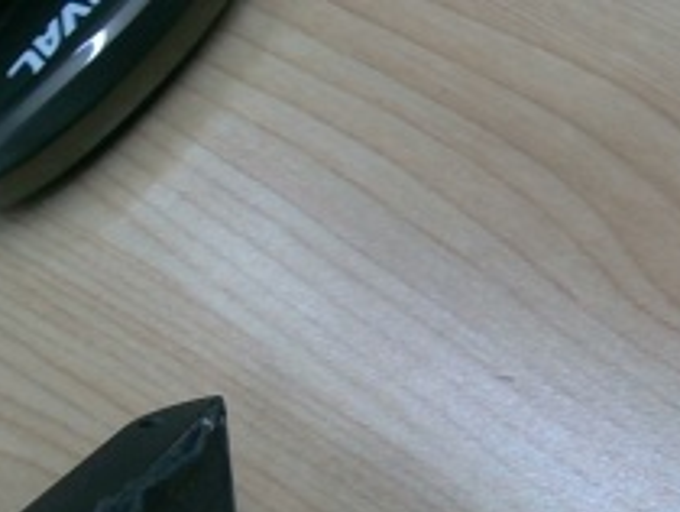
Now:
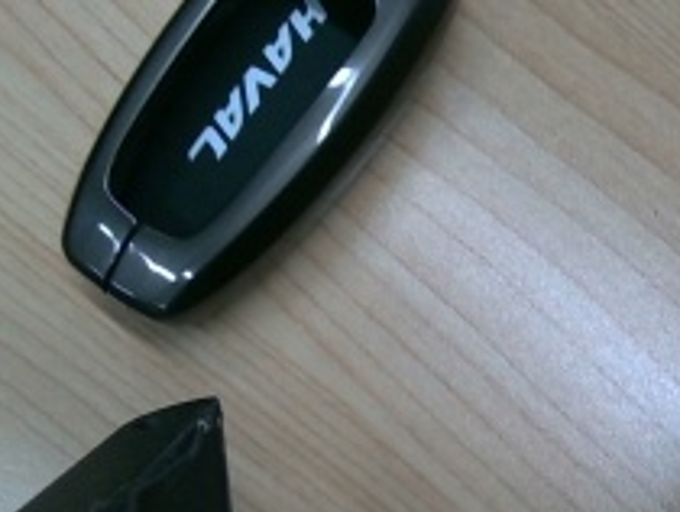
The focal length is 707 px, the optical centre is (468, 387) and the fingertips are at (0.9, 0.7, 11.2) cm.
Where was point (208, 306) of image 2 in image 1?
[22, 193]
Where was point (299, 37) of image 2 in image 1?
out of view
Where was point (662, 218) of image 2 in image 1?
[460, 98]
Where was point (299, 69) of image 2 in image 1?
out of view
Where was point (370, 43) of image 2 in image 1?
out of view
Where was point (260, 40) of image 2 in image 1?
out of view
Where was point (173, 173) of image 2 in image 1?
out of view
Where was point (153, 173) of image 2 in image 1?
out of view
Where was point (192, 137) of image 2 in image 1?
[11, 59]
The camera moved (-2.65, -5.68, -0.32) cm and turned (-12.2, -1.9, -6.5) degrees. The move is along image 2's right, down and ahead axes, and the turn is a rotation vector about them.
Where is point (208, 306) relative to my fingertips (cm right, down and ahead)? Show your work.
In image 1: (22, 193)
Lens distortion: small
Without the rotation = (22, 193) rotated by (12.2, 1.9, 6.5) degrees = (49, -29)
Shift in y = -29 - 306 = -335 px
Pixels from centre = -29 - 387 = -416 px
Depth = (focal length · move down - pixels from centre · move ahead) / shift = (707 · (-5.68) - (-416) · (-0.32)) / (-335) = (-4015.76 - 133.12) / (-335) = -4148.88 / (-335) = 12.4 cm
Right of the camera = (x - centre x) · depth / focal length = (208 - 468) · 12.4 / 707 = -4.6 cm
Down from the camera = (y - centre y) · depth / focal length = (306 - 387) · 12.4 / 707 = -1.4 cm
From the fingertips = (right, down, depth) - fingertips = (-4.6, -1.4, 12.4) - (0.9, 0.7, 11.2) = (-5.5, -2.1, 1.2) cm
Would the fingertips close on that exact spot? no
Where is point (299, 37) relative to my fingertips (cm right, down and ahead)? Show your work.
In image 1: out of view, so can't triangulate
Depth ≈ 12.7 cm
Right of the camera = (x - centre x) · depth / focal length = (299 - 468) · 12.7 / 707 = -3.0 cm
Down from the camera = (y - centre y) · depth / focal length = (37 - 387) · 12.7 / 707 = -6.3 cm
From the fingertips = (right, down, depth) - fingertips = (-3.0, -6.3, 12.7) - (0.9, 0.7, 11.2) = (-3.9, -7.0, 1.5) cm
Would the fingertips close on that exact spot? no
